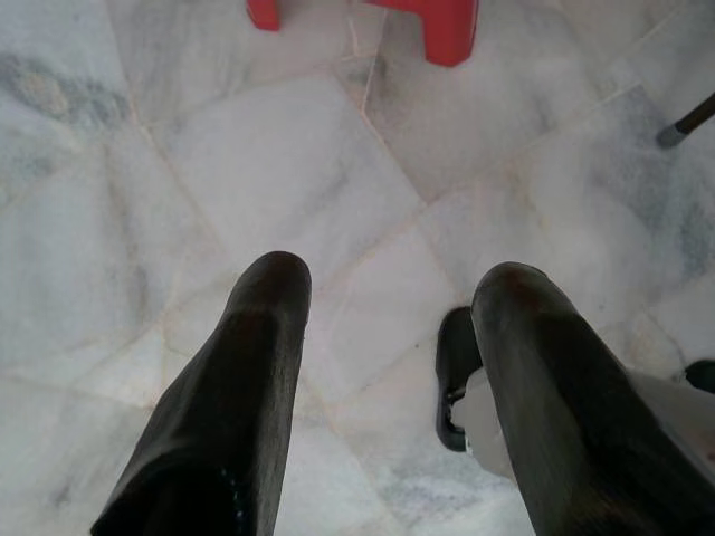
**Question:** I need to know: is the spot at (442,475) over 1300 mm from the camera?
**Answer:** No

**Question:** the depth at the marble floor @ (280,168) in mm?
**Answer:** 676 mm

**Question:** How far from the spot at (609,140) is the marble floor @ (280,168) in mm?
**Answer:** 472 mm

